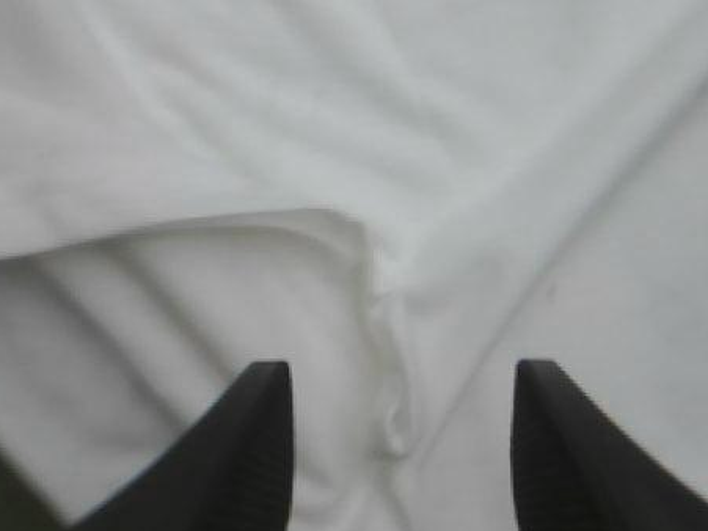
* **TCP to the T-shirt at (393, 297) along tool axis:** 11.0 centimetres.
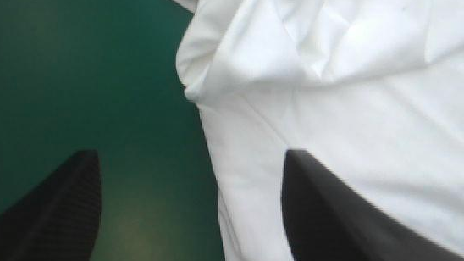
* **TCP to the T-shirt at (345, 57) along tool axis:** 19.1 centimetres.
